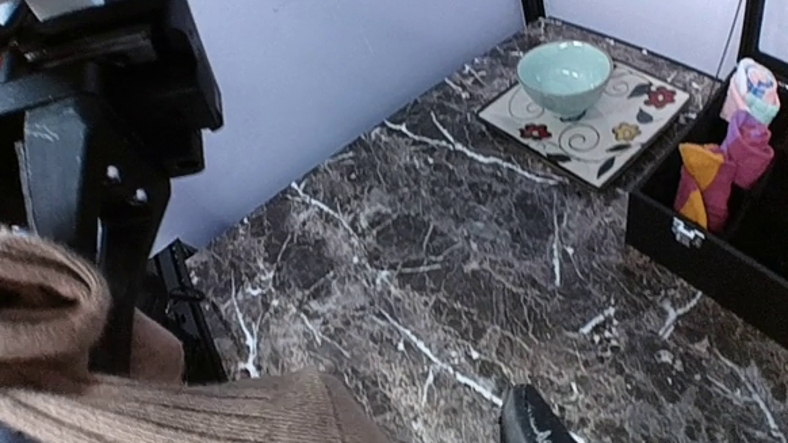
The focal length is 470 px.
Aligning the TCP with the black box @ column 787, row 262 requires a shift to the right.
Looking down the gripper's axis, the fingertips are behind the black box @ column 787, row 262 by 19.6cm.
